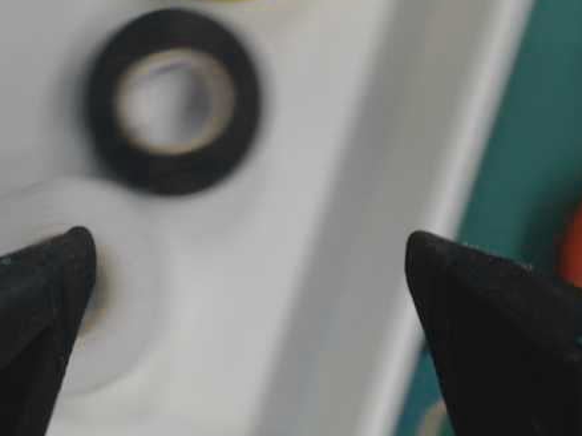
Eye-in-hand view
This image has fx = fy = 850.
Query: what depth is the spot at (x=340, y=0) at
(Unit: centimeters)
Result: 31.9
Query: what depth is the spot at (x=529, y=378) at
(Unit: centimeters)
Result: 11.4
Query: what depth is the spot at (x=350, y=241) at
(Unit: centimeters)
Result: 31.3
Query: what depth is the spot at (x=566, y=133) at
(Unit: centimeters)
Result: 32.0
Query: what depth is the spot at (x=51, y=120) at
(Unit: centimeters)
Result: 31.0
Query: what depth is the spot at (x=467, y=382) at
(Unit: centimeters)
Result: 14.0
